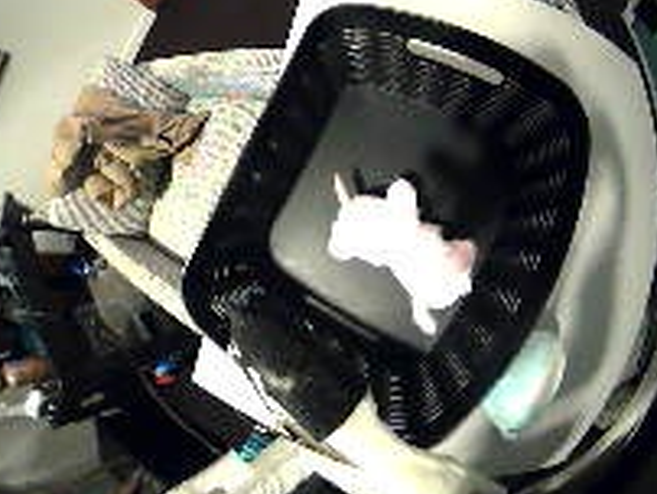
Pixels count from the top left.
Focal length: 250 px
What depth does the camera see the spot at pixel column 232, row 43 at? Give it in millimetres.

The spot at pixel column 232, row 43 sits about 1111 millimetres away.

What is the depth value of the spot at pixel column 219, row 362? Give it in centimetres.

About 36 centimetres.

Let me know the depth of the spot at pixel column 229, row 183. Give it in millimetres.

Looks like 197 millimetres.

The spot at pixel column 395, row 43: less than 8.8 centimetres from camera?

No

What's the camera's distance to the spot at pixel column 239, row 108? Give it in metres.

Around 0.68 metres.

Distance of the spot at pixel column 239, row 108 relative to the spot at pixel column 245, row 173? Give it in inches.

About 25 inches apart.

